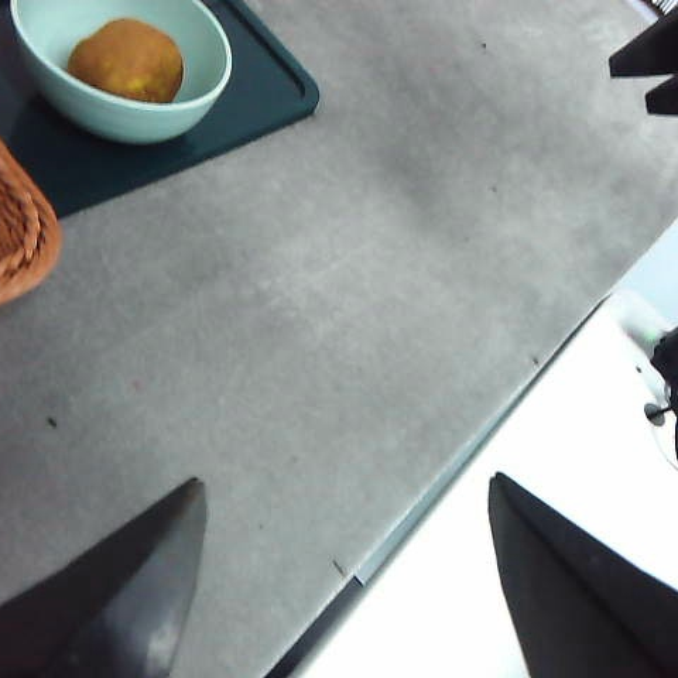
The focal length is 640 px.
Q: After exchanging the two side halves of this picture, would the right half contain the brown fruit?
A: yes
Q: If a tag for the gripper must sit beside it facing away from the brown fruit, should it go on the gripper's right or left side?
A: right
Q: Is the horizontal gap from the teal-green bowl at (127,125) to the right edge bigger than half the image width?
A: yes
